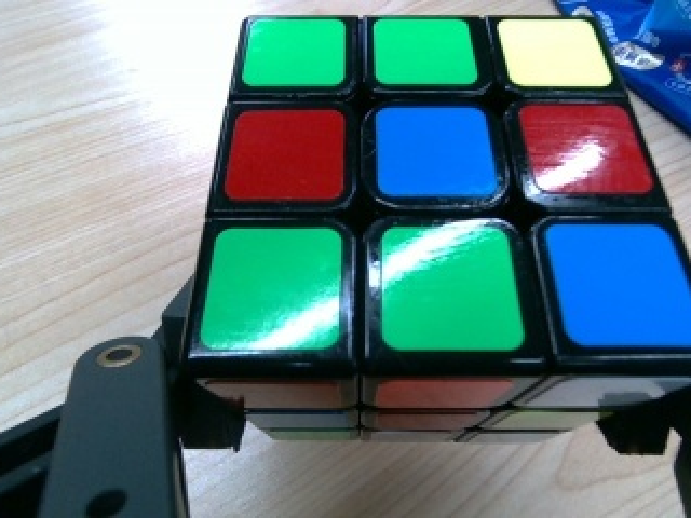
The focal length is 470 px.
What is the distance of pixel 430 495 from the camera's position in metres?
0.122

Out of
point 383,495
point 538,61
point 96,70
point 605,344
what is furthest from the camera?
point 96,70

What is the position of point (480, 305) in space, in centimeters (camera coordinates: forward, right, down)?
(6.3, 1.8, 0.6)

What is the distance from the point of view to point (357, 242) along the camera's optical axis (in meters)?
0.069

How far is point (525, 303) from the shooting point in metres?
0.062

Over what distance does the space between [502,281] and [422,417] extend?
1.20 inches

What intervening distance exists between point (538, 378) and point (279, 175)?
0.155 feet

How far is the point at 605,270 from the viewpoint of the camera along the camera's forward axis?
0.064 meters

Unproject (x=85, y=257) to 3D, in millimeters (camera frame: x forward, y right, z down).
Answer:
(159, -87, 0)

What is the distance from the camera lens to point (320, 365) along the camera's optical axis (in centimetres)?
6.1

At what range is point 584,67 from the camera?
0.082 meters

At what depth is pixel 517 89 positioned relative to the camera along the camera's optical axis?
0.080 meters

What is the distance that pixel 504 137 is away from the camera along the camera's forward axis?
0.251 ft

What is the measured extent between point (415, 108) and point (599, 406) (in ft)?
0.187

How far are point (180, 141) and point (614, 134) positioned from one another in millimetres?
160

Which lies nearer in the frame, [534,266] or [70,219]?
[534,266]

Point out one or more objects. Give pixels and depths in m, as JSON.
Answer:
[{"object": "puzzle cube", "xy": [439, 203], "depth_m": 0.070}]

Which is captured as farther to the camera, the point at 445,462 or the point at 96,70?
the point at 96,70
